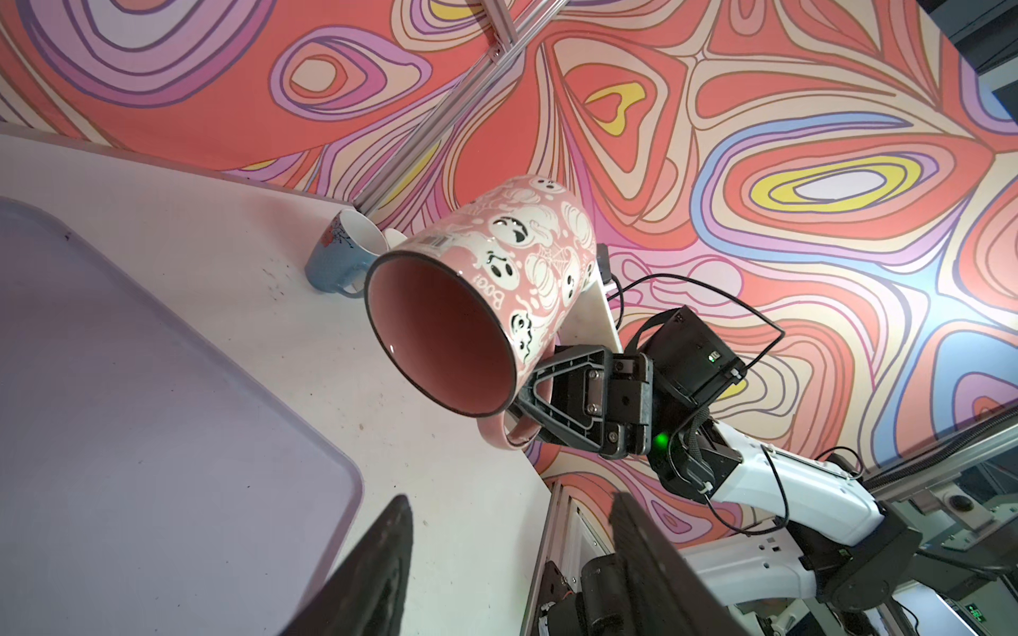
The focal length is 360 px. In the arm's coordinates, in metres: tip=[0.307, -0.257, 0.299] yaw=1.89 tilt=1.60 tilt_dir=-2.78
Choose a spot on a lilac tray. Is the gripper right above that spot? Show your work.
Lilac tray: at (178, 497)
Spot straight below the gripper: below the picture
Gap right in the picture ≈ -0.054 m
Gap up in the picture ≈ 0.130 m
Picture right, in the arm's axes = (cos(yaw), sin(yaw)) = (cos(1.89), sin(1.89)) = (-0.314, 0.949)
Picture up, in the arm's axes = (-sin(yaw), cos(yaw)) = (-0.949, -0.314)
Move = gap right × picture right + gap up × picture up = -0.054 × (-0.314, 0.949) + 0.130 × (-0.949, -0.314) = (-0.106, -0.092) m
Target = tip + move = (0.307, -0.257) + (-0.106, -0.092) = (0.201, -0.349) m
Length of the move = √((-0.106)² + (-0.092)²) = 0.140 m
Lined up (within 0.02 m)? 0.140 ≥ 0.02, so no
